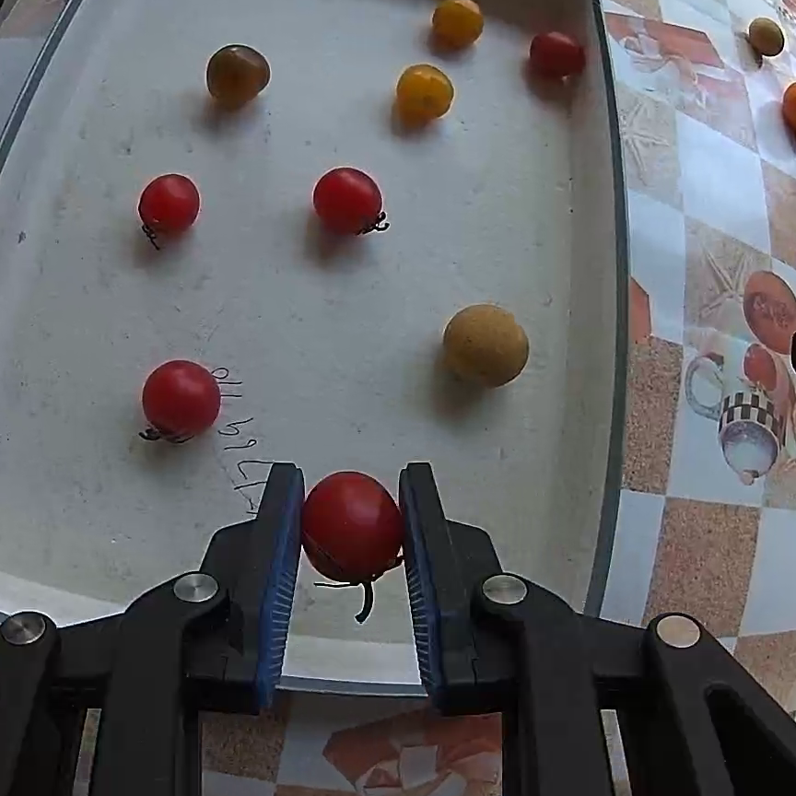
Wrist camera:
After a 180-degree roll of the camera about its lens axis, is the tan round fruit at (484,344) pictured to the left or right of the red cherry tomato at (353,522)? left
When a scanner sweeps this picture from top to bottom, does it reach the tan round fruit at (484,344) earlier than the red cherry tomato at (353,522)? yes
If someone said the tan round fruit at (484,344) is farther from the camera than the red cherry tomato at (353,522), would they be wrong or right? right
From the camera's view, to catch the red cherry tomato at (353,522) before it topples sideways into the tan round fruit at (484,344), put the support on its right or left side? right
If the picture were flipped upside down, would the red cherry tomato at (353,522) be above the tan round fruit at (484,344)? yes
